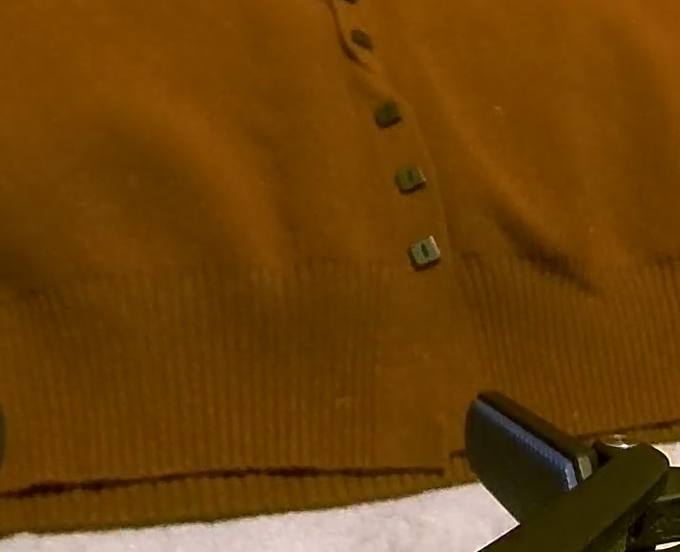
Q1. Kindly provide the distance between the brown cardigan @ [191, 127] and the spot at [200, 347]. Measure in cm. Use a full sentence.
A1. distance from the brown cardigan @ [191, 127] to the spot at [200, 347] is roughly 8 centimetres

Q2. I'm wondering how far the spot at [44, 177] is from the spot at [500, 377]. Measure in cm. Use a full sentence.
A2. distance from the spot at [500, 377] to the spot at [44, 177] is roughly 17 centimetres

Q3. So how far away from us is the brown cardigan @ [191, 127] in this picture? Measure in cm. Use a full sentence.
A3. The brown cardigan @ [191, 127] is at a depth of 25 centimetres.

